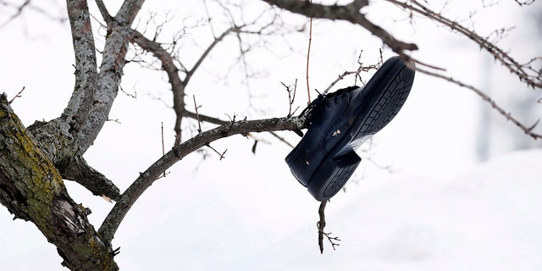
### Is the black shoe's width under 0.06 meters? Write 1 for yes and 0 for no.
0

### The shoe heel — real length? A rough figure will do. Tell me briefly.
My estimate is 0.1 meters.

